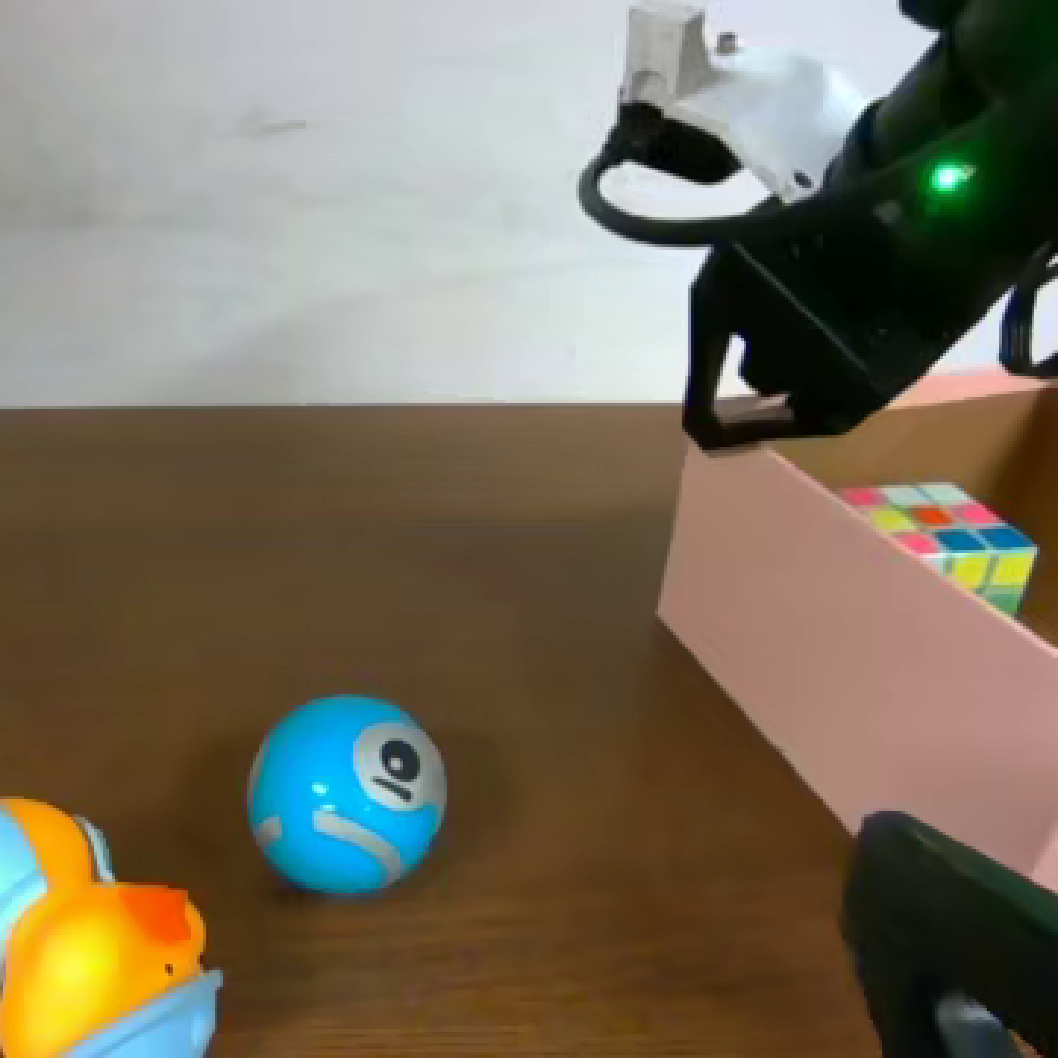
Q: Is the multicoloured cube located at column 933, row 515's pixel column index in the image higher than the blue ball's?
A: yes
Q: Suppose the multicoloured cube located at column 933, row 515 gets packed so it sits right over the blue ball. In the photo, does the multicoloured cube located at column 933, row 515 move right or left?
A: left
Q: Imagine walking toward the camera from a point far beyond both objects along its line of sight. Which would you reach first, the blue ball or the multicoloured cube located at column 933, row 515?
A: the multicoloured cube
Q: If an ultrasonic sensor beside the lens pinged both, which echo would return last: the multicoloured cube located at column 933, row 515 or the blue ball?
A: the multicoloured cube
